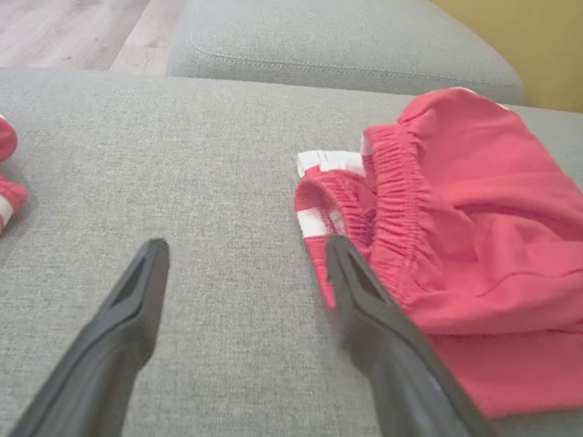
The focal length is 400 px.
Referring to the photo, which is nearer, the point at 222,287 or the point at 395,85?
the point at 222,287

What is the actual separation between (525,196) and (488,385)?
0.300 feet

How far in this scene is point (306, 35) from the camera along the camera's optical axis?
0.586m

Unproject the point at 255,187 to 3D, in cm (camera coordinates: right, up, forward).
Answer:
(-2.3, 2.0, 24.9)

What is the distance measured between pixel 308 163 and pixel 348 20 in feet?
1.570

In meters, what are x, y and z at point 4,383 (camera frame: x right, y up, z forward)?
(-0.112, -0.065, 0.142)

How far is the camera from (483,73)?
0.626 m

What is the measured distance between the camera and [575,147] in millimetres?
363

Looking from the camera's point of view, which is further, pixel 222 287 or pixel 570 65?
pixel 570 65

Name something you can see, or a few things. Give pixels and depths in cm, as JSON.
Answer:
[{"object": "yellow backrest", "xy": [579, 2], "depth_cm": 61.6}, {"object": "garment", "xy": [497, 245], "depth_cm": 17.9}]

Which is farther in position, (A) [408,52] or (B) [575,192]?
(A) [408,52]

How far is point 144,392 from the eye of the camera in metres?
0.151

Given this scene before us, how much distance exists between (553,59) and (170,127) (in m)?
0.645

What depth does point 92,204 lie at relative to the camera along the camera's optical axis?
216mm

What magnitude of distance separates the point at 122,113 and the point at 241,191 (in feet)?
0.437

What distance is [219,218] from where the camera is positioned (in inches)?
8.77

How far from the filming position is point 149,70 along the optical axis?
123.2 cm

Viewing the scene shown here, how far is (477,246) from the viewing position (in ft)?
0.605
